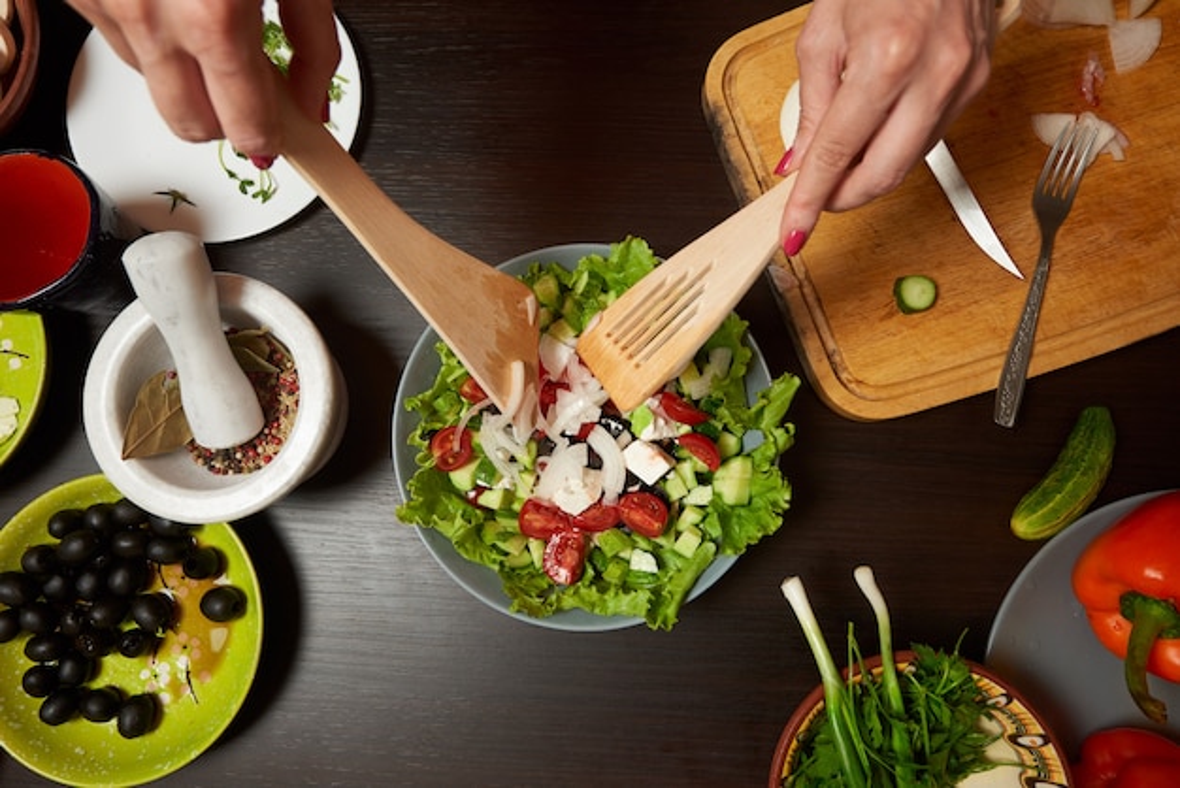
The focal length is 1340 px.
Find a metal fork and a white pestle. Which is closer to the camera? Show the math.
Metal fork: pixel (1048, 221), depth ≈ 80.2 cm
White pestle: pixel (195, 336), depth ≈ 72.0 cm
Compare the depths: 72.0 < 80.2
Closer: white pestle
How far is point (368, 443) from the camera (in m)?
0.813
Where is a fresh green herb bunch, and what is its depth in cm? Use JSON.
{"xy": [922, 728], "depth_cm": 73.1}
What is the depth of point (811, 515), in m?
0.796
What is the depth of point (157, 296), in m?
0.703
